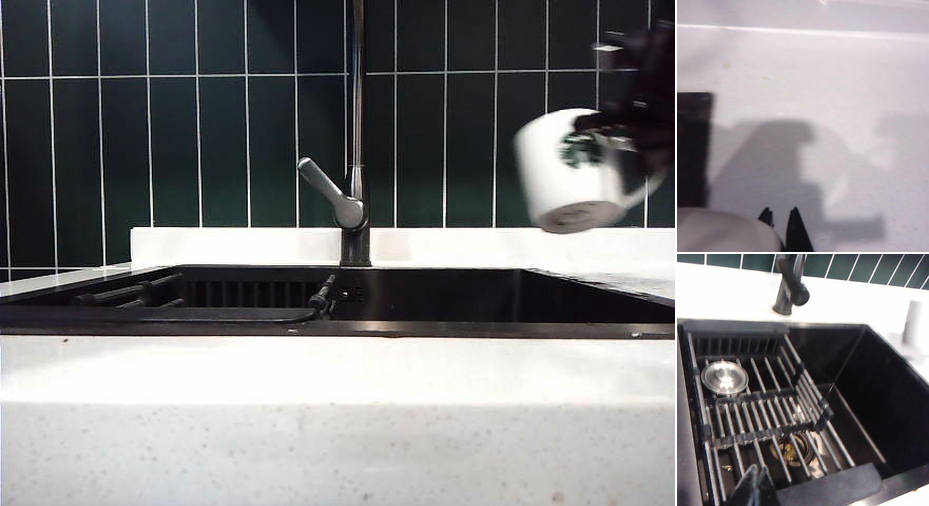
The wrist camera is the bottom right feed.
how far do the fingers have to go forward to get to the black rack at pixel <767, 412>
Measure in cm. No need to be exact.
29 centimeters
